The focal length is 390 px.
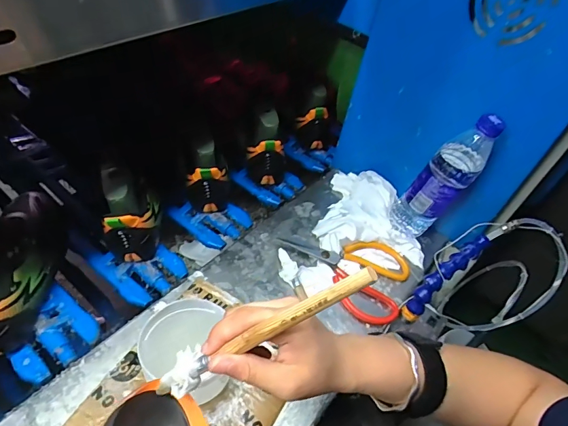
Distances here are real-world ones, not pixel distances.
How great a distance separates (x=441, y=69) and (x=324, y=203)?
0.892 feet

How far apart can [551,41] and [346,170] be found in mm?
358

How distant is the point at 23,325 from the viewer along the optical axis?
1.535 ft

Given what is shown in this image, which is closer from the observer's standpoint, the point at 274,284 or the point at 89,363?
the point at 89,363

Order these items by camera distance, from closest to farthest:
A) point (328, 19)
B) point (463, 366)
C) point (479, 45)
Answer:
point (463, 366) < point (479, 45) < point (328, 19)

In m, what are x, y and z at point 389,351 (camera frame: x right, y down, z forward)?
(0.087, 0.115, 0.326)

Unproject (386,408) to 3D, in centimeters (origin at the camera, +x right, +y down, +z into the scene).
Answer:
(8.6, 16.5, 33.1)

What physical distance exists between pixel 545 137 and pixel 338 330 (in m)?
0.362

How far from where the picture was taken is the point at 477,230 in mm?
618

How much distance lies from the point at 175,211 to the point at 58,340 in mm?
257

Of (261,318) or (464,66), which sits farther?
(464,66)

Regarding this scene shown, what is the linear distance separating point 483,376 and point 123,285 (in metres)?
0.448

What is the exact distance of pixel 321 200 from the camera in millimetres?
689

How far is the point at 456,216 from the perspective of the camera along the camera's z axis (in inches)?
25.35

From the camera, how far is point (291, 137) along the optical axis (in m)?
0.853

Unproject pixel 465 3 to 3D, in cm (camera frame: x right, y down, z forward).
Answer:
(21.9, -25.4, 47.5)

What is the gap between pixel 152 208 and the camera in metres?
0.578

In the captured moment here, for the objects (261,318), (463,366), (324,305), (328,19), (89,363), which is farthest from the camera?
(328,19)

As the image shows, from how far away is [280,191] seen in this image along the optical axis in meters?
0.742

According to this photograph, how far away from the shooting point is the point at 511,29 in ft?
1.581

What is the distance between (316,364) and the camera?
0.891 feet

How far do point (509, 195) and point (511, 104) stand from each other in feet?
0.465

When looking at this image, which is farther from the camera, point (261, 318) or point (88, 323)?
point (88, 323)
